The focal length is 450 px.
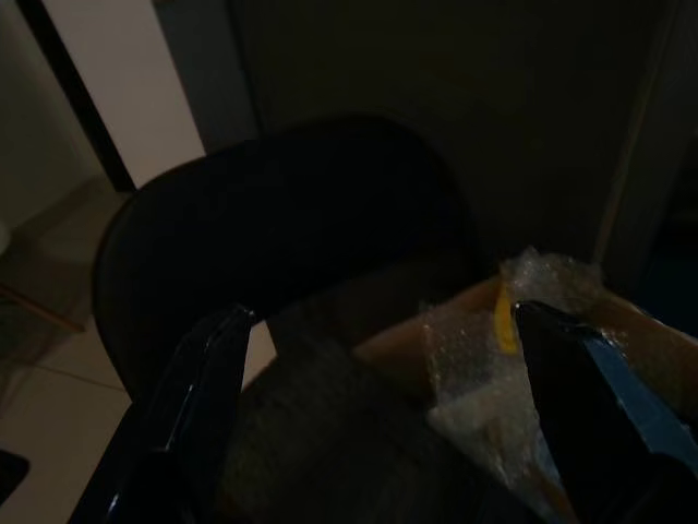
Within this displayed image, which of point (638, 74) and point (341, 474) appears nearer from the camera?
point (341, 474)

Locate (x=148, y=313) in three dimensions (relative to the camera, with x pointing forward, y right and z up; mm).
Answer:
(384, -176, -47)

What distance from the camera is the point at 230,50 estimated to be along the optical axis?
21.02 inches

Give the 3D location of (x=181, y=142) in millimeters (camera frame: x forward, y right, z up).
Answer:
(527, -203, 138)

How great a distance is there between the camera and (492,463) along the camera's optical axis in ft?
1.034

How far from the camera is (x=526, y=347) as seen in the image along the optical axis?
10.8 cm

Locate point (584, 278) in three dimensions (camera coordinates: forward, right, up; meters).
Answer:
(0.410, 0.213, -0.018)

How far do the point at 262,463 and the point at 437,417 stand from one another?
0.136 meters

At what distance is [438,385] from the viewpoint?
0.386 metres

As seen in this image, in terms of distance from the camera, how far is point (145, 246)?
0.383 meters

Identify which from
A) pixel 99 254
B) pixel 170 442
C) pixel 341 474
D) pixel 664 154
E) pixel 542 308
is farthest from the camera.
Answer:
pixel 664 154

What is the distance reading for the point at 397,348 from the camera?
391 mm

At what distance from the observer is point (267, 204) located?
42.7 cm

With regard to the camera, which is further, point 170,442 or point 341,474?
point 341,474

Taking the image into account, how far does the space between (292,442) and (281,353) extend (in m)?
0.076

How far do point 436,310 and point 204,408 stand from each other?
0.355 metres

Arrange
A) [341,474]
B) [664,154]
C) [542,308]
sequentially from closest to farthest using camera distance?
[542,308]
[341,474]
[664,154]

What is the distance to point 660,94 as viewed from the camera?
437 millimetres

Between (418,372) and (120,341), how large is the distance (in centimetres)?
25.5

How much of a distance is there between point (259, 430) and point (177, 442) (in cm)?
26.6

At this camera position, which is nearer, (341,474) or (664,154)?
(341,474)

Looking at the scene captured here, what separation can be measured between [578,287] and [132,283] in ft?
1.296

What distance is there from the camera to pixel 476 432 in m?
0.343
